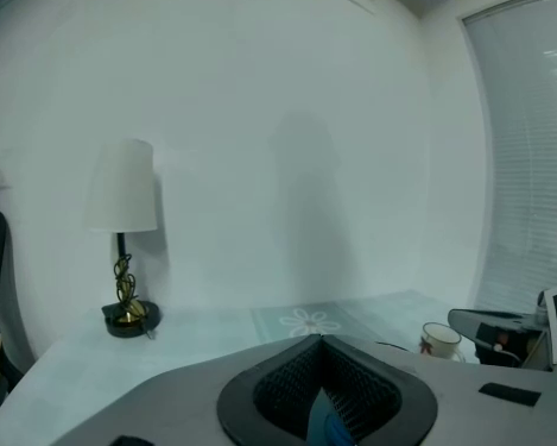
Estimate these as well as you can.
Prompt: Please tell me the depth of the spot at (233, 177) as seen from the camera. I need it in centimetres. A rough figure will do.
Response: 46 cm

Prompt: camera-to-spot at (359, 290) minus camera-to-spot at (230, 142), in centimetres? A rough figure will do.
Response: 13 cm

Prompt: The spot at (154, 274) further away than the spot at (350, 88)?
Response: no

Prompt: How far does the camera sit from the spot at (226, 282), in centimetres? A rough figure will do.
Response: 46 cm

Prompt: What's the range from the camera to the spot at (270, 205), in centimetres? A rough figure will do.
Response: 48 cm

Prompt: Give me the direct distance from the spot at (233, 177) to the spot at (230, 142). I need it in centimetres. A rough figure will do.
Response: 9 cm

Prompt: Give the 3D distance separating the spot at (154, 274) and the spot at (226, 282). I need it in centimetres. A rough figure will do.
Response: 18 cm

